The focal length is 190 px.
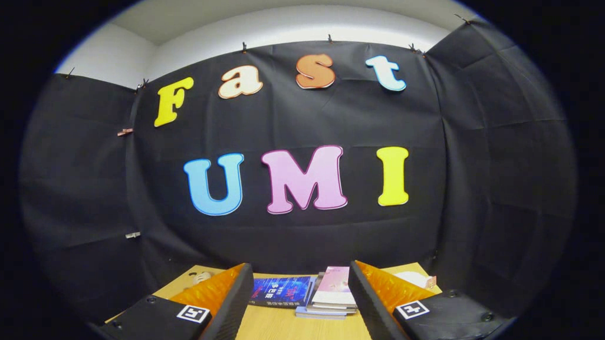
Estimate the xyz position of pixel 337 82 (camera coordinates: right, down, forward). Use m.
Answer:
(0.186, -0.544, 0.936)

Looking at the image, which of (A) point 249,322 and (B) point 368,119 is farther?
(B) point 368,119

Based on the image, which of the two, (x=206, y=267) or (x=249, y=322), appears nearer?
(x=249, y=322)

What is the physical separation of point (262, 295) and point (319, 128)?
83.8 cm

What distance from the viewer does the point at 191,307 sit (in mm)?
57

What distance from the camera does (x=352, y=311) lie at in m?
0.405

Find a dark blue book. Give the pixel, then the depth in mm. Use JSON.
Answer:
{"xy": [280, 290], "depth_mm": 545}

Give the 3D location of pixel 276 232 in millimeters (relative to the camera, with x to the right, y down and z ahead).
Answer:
(-122, 329, 845)

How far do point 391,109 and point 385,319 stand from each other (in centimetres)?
105.5

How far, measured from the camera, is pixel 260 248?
84.2 centimetres

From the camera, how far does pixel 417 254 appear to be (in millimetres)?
819

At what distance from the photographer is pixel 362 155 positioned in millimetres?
879

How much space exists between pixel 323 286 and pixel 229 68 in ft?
4.318

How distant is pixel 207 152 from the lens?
89.6 cm

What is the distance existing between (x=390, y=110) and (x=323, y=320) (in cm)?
109.4

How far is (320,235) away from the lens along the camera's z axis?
2.745 ft

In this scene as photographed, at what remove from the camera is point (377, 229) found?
835 millimetres
